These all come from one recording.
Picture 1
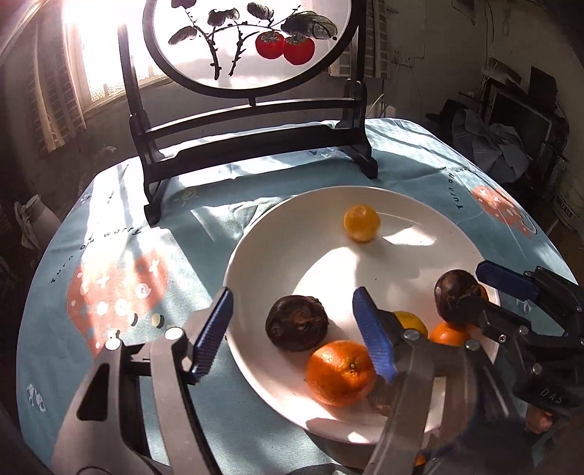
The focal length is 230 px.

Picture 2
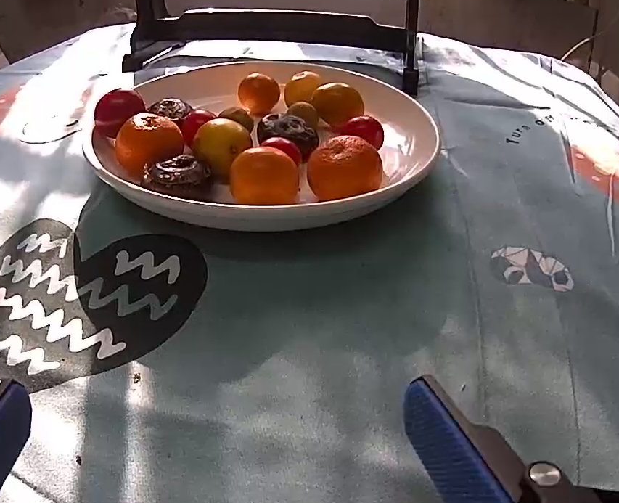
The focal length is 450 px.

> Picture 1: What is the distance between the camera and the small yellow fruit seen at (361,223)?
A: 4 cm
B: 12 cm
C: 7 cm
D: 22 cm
D: 22 cm
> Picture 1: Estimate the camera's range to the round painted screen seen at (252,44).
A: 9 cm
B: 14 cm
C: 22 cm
C: 22 cm
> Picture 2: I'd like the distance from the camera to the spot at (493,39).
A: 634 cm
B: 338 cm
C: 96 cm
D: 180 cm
C: 96 cm
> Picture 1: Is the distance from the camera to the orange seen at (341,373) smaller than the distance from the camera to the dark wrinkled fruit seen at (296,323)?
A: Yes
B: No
A: Yes
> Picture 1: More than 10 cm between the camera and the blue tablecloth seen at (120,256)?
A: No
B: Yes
B: Yes
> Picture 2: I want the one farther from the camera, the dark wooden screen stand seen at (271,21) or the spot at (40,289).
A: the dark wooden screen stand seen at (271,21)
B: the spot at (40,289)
A: the dark wooden screen stand seen at (271,21)
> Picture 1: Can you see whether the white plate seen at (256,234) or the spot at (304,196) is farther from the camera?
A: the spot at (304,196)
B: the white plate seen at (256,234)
A: the spot at (304,196)
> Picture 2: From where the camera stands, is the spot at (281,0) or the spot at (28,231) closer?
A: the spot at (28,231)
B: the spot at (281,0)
A: the spot at (28,231)
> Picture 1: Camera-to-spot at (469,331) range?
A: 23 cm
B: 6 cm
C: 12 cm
C: 12 cm
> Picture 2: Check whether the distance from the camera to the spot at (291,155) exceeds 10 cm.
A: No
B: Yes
B: Yes
